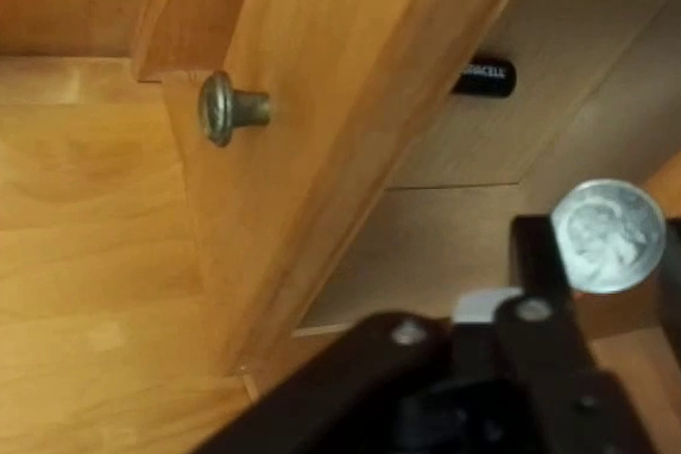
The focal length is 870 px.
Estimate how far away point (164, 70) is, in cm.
50.0
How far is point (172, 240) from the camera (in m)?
0.451
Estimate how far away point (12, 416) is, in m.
0.367
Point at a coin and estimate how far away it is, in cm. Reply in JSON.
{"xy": [607, 216], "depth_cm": 16.6}
